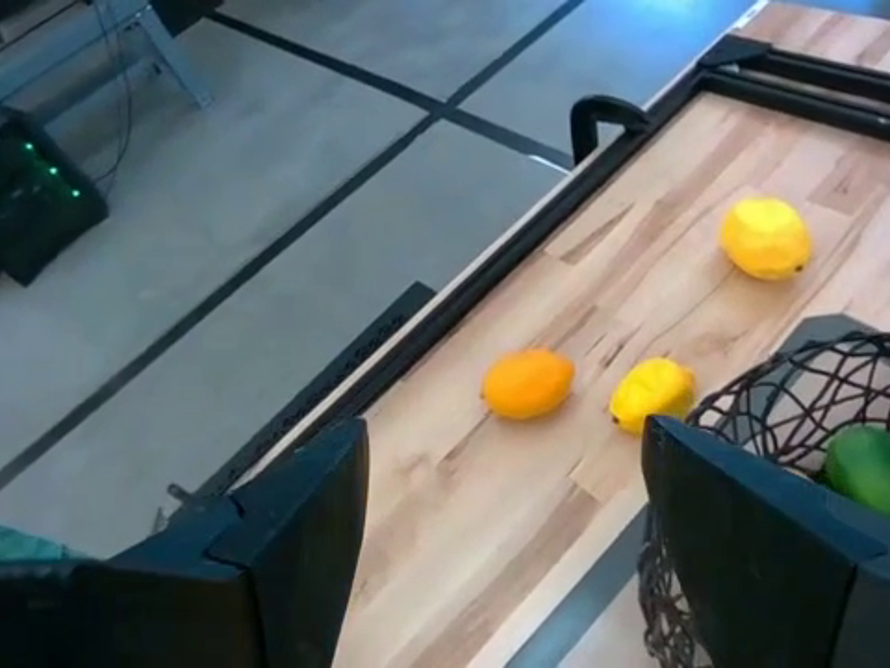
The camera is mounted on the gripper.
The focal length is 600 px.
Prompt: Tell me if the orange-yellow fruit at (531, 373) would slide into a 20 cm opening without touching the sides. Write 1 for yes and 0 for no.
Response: 1

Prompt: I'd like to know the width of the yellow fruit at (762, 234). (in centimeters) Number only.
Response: 7.8

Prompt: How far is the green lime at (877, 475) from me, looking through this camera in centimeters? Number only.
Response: 37.8

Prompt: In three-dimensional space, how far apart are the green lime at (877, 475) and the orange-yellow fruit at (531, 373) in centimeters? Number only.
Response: 24.5

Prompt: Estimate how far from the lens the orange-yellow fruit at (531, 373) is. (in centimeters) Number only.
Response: 49.8

